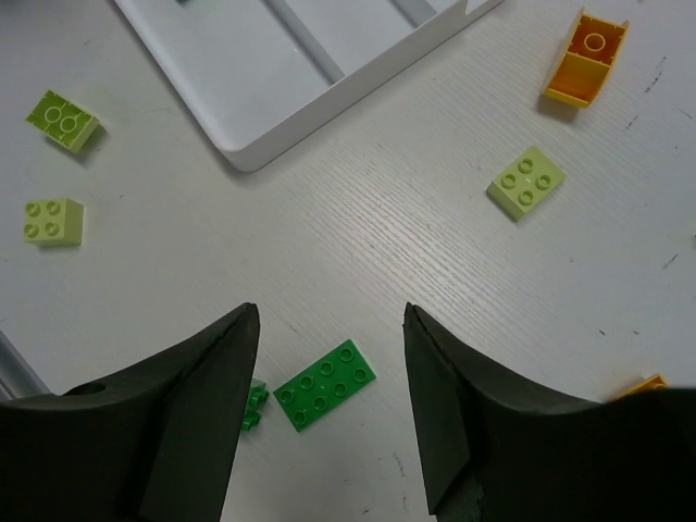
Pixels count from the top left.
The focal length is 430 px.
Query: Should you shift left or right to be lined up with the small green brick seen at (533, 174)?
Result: Compared with the jaws, the small green brick seen at (533, 174) is off to the right.
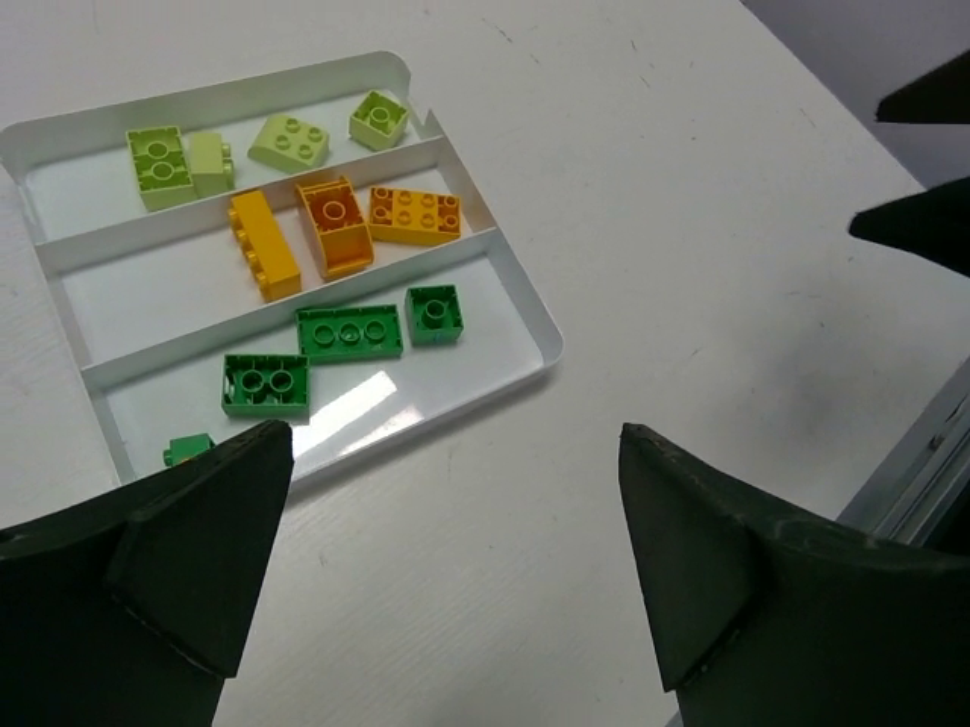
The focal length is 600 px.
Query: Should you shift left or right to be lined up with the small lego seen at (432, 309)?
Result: Compared with the jaws, the small lego seen at (432, 309) is off to the left.
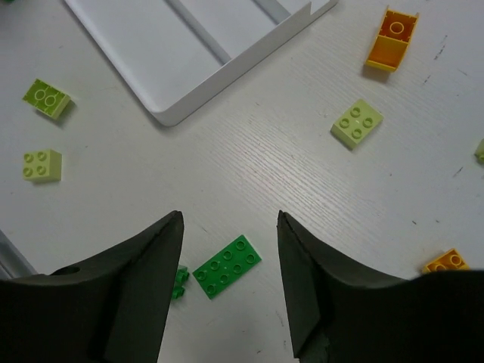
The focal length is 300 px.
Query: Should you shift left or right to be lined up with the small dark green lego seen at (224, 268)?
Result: Compared with the jaws, the small dark green lego seen at (224, 268) is off to the left.
